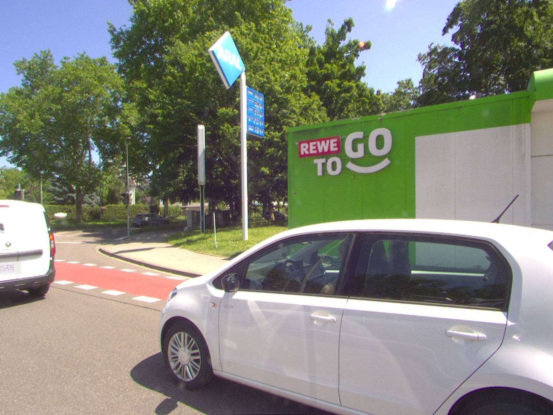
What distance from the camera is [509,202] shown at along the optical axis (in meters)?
7.47

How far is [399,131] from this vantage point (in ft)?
28.4

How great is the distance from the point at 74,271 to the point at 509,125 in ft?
36.9

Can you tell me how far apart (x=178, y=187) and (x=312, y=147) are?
14.3 m

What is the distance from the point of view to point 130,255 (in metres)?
12.1

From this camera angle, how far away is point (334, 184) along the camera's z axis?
9.58 meters

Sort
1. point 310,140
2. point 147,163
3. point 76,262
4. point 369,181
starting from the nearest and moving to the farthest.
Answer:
1. point 369,181
2. point 310,140
3. point 76,262
4. point 147,163

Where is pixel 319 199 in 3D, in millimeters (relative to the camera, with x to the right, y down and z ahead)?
(1240, -214, 9815)

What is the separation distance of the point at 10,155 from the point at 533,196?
160ft

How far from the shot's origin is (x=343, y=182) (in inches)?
372

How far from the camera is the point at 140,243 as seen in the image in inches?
663

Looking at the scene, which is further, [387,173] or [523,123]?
[387,173]

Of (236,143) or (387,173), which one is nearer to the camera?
(387,173)

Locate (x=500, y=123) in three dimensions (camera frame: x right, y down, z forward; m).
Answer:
(4.91, -1.76, 7.57)

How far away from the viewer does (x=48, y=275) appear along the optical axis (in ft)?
19.9

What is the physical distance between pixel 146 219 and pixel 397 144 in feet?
108

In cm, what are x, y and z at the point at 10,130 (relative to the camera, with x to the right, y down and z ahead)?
(-2767, -769, 3485)

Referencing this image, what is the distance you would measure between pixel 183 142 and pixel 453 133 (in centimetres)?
1936

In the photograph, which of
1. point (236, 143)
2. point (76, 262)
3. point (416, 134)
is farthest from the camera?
point (236, 143)

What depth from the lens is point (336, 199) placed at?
31.3 feet

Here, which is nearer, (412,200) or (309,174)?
(412,200)

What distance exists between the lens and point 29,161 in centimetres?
4071

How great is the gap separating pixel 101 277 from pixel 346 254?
7.59 m
